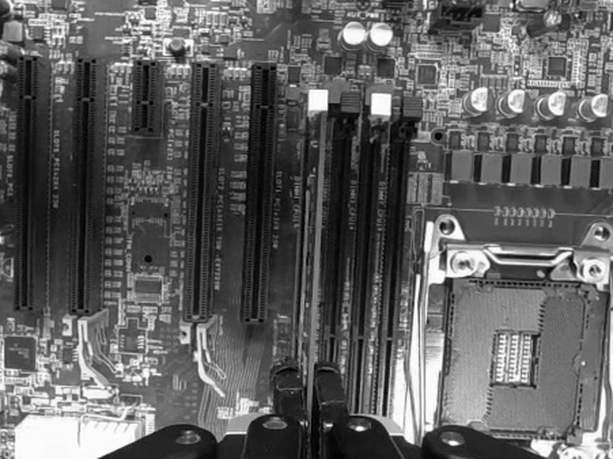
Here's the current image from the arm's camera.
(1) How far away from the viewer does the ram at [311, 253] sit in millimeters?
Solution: 192 mm
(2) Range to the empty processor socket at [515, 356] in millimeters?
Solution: 200 mm
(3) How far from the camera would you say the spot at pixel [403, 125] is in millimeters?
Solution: 179 mm
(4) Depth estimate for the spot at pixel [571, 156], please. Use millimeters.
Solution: 194 mm
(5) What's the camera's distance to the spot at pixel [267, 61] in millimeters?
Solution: 189 mm
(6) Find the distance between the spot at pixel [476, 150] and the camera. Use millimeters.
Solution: 195 mm
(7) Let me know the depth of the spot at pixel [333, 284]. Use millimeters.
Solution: 193 mm
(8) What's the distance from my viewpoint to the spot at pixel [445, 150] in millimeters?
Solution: 195 mm
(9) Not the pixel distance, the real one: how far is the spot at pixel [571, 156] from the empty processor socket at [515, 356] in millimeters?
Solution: 74 mm
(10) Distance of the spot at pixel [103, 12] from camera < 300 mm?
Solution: yes
